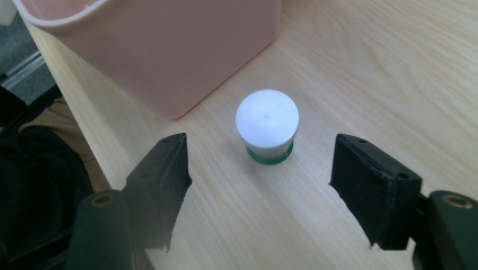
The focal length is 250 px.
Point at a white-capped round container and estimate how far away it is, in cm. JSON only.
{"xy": [267, 111], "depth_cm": 15.8}
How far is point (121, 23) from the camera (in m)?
0.118
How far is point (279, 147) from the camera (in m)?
0.154
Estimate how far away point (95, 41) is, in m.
0.120
